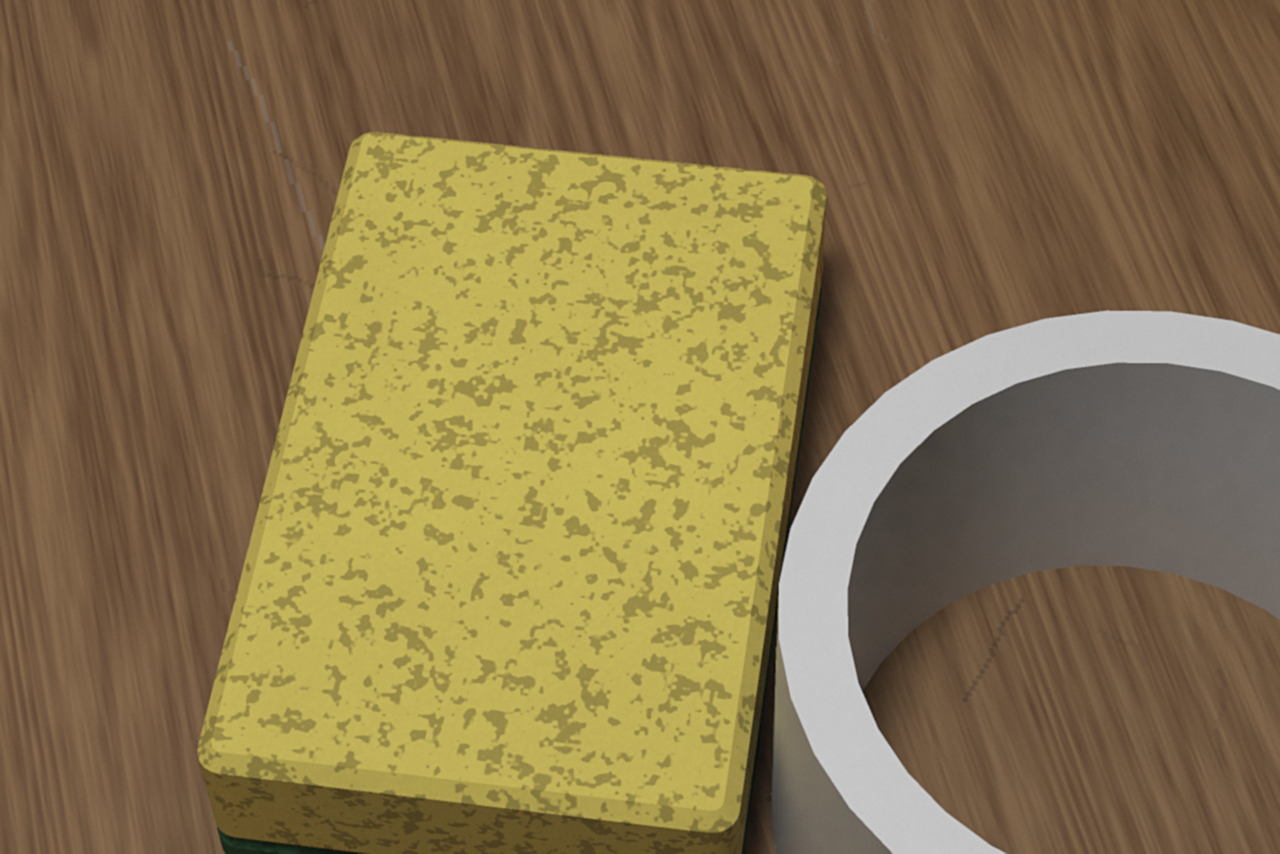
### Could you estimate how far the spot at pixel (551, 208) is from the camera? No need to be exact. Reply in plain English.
The depth at the spot at pixel (551, 208) is 45 centimetres.

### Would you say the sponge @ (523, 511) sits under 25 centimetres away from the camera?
No.

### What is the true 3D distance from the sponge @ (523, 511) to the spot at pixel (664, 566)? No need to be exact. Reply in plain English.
The distance separating the sponge @ (523, 511) and the spot at pixel (664, 566) is roughly 2 centimetres.

